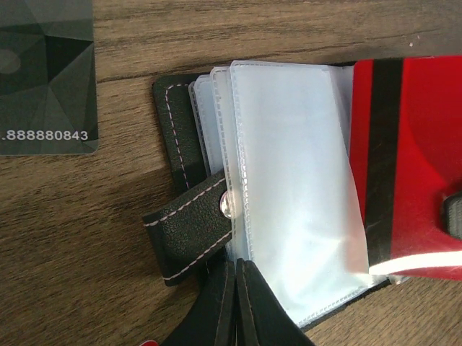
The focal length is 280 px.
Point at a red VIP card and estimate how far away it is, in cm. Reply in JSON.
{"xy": [406, 148], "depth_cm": 10.5}
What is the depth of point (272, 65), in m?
0.099
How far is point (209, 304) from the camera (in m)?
0.064
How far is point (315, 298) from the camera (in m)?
0.104
